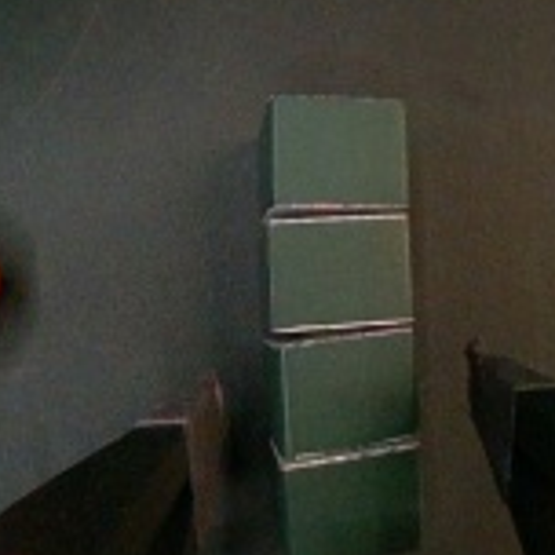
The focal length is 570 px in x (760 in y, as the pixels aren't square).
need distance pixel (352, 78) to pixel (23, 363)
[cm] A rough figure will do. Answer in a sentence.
The vector from pixel (352, 78) to pixel (23, 363) has a length of 13 centimetres.
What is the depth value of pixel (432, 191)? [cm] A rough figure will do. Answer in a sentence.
Seen from the camera, pixel (432, 191) lies at a depth of 20 centimetres.
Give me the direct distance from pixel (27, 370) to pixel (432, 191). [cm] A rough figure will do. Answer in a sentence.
The real-world distance between pixel (27, 370) and pixel (432, 191) is approximately 14 centimetres.
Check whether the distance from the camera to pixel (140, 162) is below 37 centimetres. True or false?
True.
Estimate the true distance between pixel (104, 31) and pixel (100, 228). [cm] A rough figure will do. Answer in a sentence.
Between pixel (104, 31) and pixel (100, 228), the distance is 5 centimetres.
